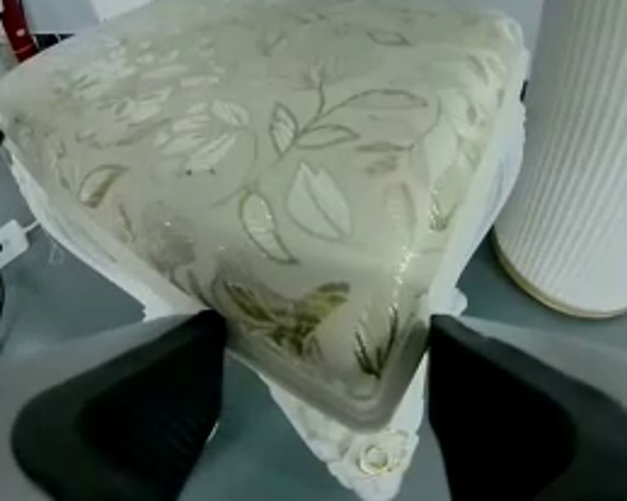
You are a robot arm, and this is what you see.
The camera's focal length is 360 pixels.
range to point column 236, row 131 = 12.3 cm.
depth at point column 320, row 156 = 11.6 cm.
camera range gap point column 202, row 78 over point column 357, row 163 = 2.5 cm.
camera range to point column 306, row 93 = 12.7 cm.
